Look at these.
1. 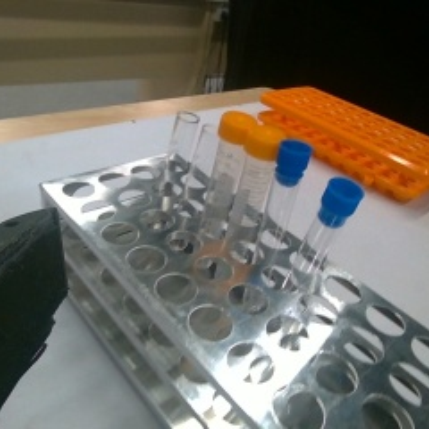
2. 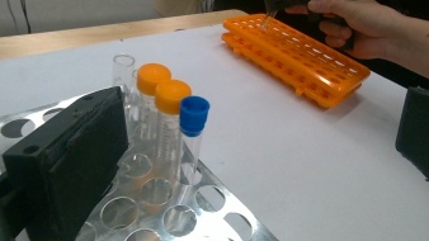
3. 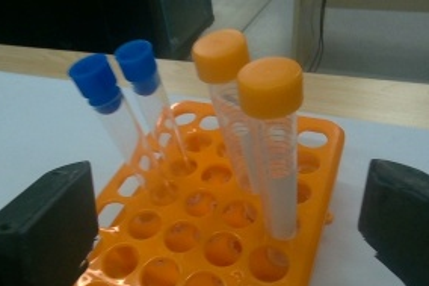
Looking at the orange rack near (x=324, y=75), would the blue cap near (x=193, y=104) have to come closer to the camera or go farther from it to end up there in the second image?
Farther
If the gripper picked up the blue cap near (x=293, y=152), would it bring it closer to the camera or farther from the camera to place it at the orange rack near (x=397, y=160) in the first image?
Farther
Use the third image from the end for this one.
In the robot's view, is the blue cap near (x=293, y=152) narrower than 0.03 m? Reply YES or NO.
YES
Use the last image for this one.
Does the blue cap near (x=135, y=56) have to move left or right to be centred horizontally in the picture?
Right
